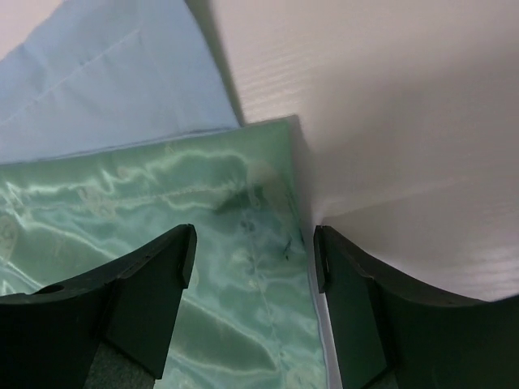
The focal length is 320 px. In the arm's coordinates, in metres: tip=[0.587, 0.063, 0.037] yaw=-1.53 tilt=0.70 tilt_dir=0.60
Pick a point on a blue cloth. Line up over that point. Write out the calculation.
Blue cloth: pixel (114, 73)
Going straight down, the gripper lands at: (263, 225)
Offset right in the image ≈ -0.086 m
Offset up in the image ≈ 0.074 m
Image right, in the arm's axes = (cos(yaw), sin(yaw)) = (cos(-1.53), sin(-1.53)) = (0.041, -0.999)
Image up, in the arm's axes = (-sin(yaw), cos(yaw)) = (0.999, 0.041)
Move = offset right · image right + offset up · image up = -0.086 · (0.041, -0.999) + 0.074 · (0.999, 0.041) = (0.070, 0.089) m
New position = tip + move = (0.587, 0.063) + (0.070, 0.089) = (0.657, 0.152) m
Length of the move = √(0.070² + 0.089²) = 0.113 m
Already lined up (within 0.02 m)? 0.113 ≥ 0.02, so no
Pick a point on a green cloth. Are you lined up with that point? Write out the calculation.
Green cloth: pixel (75, 214)
Going straight down, the gripper lands at: (263, 225)
Offset right in the image ≈ -0.137 m
Offset up in the image ≈ -0.013 m (as if seen from straight overhead; perspective puts the point's pixel above the landing spot)
Image right, in the arm's axes = (cos(yaw), sin(yaw)) = (cos(-1.53), sin(-1.53)) = (0.041, -0.999)
Image up, in the arm's axes = (-sin(yaw), cos(yaw)) = (0.999, 0.041)
Move = offset right · image right + offset up · image up = -0.137 · (0.041, -0.999) + (-0.013) · (0.999, 0.041) = (-0.019, 0.136) m
New position = tip + move = (0.587, 0.063) + (-0.019, 0.136) = (0.568, 0.199) m
Length of the move = √((-0.019)² + 0.136²) = 0.137 m
Lined up (within 0.02 m)? 0.137 ≥ 0.02, so no
